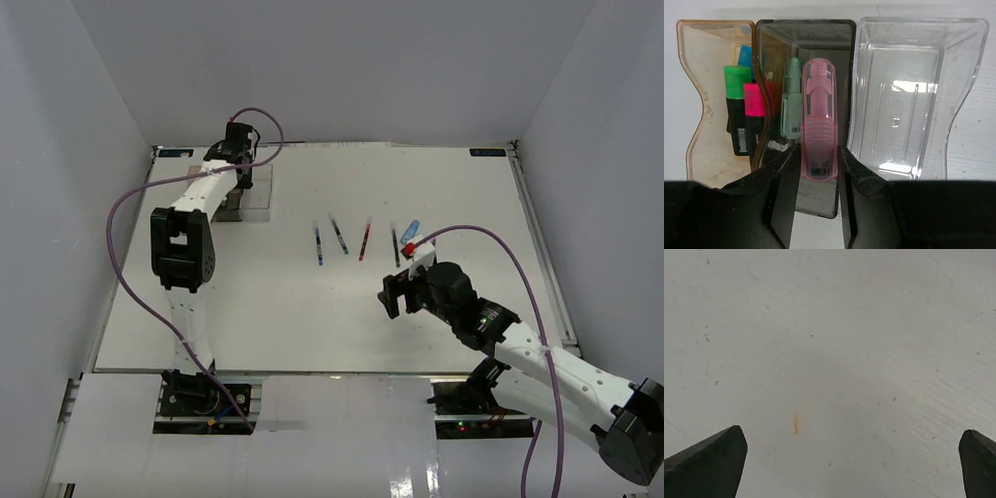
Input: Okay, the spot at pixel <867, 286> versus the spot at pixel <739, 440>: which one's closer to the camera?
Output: spot at pixel <739, 440>
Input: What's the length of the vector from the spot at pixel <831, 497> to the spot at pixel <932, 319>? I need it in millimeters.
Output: 133
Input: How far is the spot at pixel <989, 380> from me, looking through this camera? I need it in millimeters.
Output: 247
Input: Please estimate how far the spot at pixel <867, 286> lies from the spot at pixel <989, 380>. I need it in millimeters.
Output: 103
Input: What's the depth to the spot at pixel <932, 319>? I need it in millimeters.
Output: 262
